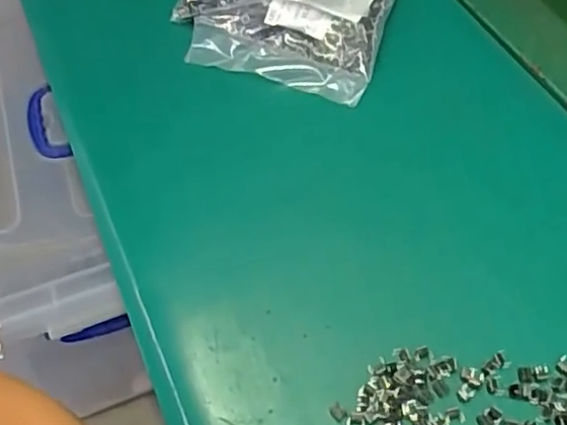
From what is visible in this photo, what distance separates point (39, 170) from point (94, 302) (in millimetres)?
261

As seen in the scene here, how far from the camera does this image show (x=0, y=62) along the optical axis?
3.177ft

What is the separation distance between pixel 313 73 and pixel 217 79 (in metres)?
0.069

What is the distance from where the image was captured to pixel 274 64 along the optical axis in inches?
17.26

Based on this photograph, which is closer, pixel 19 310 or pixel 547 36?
pixel 547 36

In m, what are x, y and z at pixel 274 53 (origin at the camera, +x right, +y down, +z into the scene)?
(-0.005, -0.111, 0.442)

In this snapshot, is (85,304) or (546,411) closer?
(546,411)

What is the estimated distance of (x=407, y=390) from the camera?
30.4cm

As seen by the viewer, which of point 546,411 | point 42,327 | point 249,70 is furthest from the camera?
point 42,327

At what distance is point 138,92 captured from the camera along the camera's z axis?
47.8 centimetres

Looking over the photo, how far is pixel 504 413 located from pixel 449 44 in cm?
26.7

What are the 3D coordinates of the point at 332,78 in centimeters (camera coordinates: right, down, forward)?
(3.5, -9.3, 43.6)

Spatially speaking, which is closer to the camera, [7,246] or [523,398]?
[523,398]

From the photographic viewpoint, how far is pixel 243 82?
0.443 meters

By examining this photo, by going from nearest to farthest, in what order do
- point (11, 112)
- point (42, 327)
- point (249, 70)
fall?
point (249, 70) < point (42, 327) < point (11, 112)

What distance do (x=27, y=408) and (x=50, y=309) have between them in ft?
1.435

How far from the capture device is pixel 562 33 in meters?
0.455

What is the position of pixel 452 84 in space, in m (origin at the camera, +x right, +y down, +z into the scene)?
(0.119, -0.090, 0.435)

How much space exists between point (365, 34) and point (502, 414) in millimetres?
268

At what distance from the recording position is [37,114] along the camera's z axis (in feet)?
3.078

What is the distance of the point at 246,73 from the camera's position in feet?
1.447

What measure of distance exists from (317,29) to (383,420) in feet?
0.882

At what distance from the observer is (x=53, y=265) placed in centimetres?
78.2
